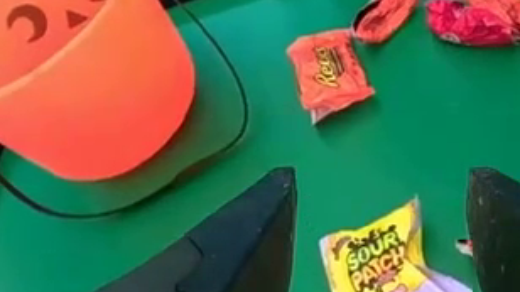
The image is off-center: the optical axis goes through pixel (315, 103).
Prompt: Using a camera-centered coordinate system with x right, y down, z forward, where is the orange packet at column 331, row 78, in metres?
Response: (0.012, -0.019, 0.406)

